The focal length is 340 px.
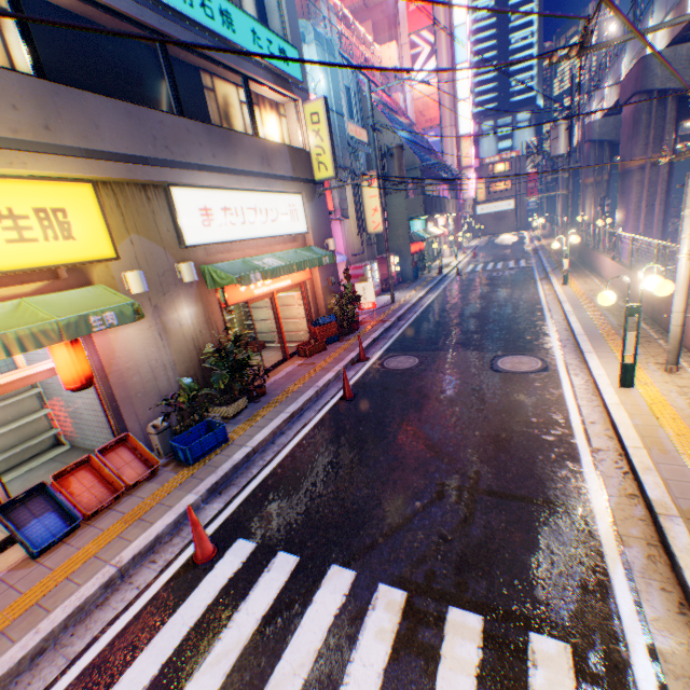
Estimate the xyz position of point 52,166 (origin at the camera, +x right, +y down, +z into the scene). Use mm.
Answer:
(-4693, -2861, 5531)

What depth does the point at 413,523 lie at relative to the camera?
189 inches

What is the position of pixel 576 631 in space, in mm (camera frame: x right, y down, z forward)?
(2214, 2740, 3303)

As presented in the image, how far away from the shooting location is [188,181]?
781cm

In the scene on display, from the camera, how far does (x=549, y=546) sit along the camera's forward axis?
13.7 feet

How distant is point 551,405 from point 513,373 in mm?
1726

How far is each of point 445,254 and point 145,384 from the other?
33657 mm

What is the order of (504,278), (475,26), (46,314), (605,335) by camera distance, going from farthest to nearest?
(475,26) → (504,278) → (605,335) → (46,314)

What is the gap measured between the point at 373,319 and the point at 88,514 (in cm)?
1191

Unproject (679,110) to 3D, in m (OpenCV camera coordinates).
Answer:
(15.98, -11.19, 16.47)

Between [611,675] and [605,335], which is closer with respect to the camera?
[611,675]

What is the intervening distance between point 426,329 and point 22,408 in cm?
1204

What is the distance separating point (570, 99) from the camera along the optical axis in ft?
62.0

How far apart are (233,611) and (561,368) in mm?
8447

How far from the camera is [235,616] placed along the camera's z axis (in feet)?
13.0

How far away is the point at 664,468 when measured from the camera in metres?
4.75

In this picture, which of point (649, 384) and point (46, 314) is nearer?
point (46, 314)

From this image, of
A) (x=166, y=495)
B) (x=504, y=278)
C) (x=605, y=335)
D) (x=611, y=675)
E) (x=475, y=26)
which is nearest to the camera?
(x=611, y=675)

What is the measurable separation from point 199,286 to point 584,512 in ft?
28.1

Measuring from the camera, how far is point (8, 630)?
13.1 ft

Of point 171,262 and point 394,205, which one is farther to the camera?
point 394,205

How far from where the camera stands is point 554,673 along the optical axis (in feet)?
9.95

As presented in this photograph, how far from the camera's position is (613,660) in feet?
10.0
